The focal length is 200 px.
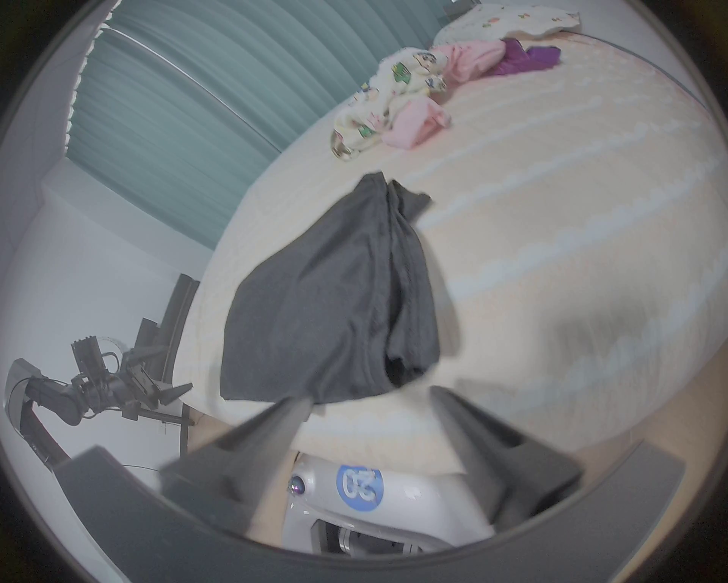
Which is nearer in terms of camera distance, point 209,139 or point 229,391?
point 229,391

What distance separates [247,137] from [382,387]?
1.89 metres

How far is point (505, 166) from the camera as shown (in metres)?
0.14

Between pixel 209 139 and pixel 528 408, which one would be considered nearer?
pixel 528 408

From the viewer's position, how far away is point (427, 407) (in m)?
0.11

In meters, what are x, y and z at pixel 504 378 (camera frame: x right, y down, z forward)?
(0.078, 0.048, 0.089)

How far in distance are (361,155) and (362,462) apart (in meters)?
0.42

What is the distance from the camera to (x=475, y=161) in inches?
6.28

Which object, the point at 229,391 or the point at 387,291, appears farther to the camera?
the point at 229,391

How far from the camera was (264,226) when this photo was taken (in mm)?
466

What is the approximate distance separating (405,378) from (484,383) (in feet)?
0.15

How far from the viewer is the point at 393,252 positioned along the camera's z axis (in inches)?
5.75

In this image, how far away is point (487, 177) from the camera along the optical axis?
0.14 meters

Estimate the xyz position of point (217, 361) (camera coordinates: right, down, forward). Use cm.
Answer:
(-29.2, 13.9, 32.6)

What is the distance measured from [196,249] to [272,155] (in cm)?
153.6

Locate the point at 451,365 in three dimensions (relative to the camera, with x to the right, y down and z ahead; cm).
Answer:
(5.4, 4.4, 11.0)

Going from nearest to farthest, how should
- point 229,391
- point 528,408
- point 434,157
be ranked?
point 528,408, point 434,157, point 229,391

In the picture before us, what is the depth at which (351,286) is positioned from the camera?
16.5 cm

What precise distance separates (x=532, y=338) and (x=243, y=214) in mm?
1056

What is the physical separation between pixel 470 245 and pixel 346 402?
0.495 feet

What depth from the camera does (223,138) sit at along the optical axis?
43.55 inches

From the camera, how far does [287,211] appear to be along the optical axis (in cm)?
40.3

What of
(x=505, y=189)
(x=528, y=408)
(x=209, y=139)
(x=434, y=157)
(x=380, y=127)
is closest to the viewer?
(x=528, y=408)
